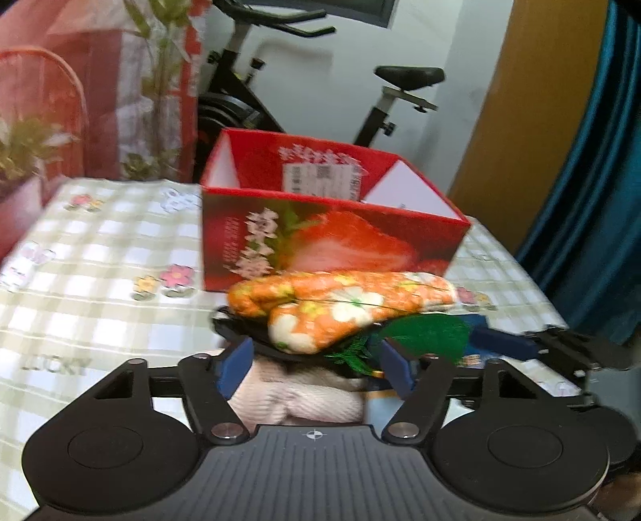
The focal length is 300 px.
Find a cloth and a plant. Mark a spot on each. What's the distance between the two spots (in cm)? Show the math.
Cloth: pixel (312, 310), depth: about 22.4 cm
Plant: pixel (150, 169), depth: about 74.9 cm
Difference in the image plane: about 58.6 cm
Depth difference = 74.9 - 22.4 = 52.5 cm
Total distance = sqrt(difference in the image plane^2 + depth difference^2) = sqrt(58.6^2 + 52.5^2) = 78.7 cm
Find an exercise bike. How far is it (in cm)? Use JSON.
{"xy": [230, 103], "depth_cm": 94.0}
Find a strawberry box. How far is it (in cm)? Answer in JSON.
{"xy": [288, 203], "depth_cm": 27.2}
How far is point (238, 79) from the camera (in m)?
0.890
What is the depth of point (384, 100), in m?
0.898
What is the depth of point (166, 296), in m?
0.308
